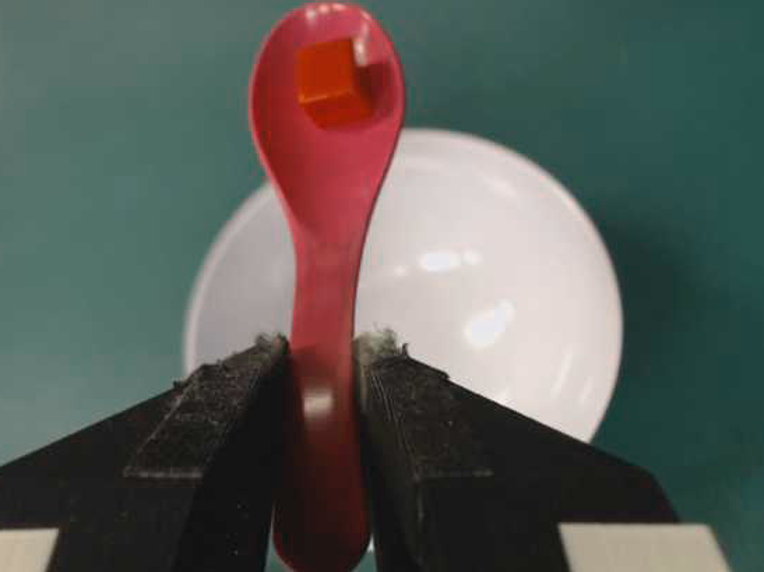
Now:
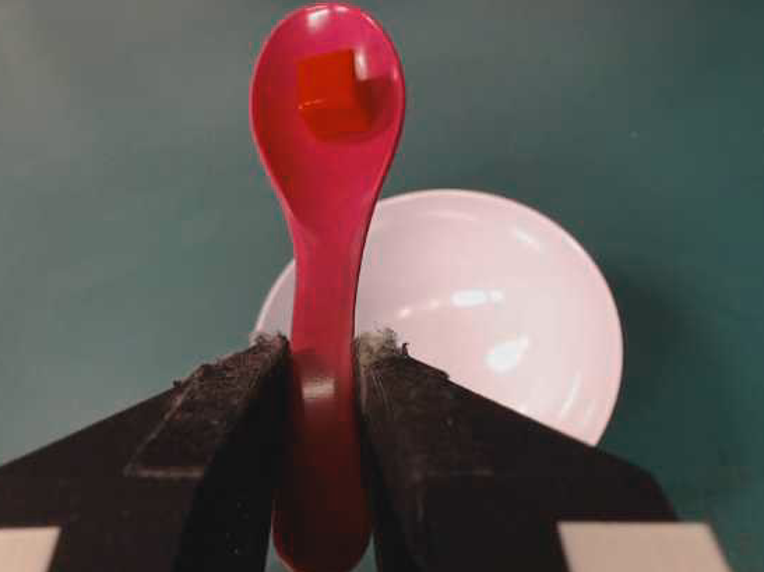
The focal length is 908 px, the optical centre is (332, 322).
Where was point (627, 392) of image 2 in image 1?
[627, 365]
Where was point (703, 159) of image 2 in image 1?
[705, 90]
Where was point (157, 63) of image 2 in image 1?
[79, 4]
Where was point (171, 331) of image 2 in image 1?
[102, 312]
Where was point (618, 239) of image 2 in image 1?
[610, 186]
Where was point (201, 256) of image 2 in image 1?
[135, 224]
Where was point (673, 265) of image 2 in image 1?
[675, 215]
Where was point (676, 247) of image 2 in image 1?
[678, 194]
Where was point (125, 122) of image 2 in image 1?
[44, 73]
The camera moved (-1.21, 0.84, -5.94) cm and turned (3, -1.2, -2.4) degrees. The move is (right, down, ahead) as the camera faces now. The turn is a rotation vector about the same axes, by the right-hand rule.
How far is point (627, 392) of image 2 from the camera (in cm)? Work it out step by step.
Same point in image 1: (627, 365)
Lens distortion: small
With the camera's turn undone = (627, 365) rotated by (-3, 1.2, 2.4) degrees = (646, 426)
Parallax in y = 426 - 392 = 34 px
Pixels from centre = 426 - 322 = 104 px
Depth = (focal length · move down - pixels from centre · move ahead) / parallax = (908 · 0.84 - 104 · (-5.94)) / 34 = (762.72 - (-617.76)) / 34 = 1380.48 / 34 = 40.6 cm
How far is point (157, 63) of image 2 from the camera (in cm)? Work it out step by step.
Same point in image 1: (79, 4)
Lens distortion: small
With the camera's turn undone = (79, 4) rotated by (-3, 1.2, 2.4) degrees = (116, 48)
Parallax in x = 116 - 157 = -41 px
Pixels from centre = 116 - 332 = -216 px
Depth = (focal length · move right - pixels from centre · move ahead) / parallax = (908 · (-1.21) - (-216) · (-5.94)) / (-41) = (-1098.68 - 1283.04) / (-41) = -2381.72 / (-41) = 58.1 cm
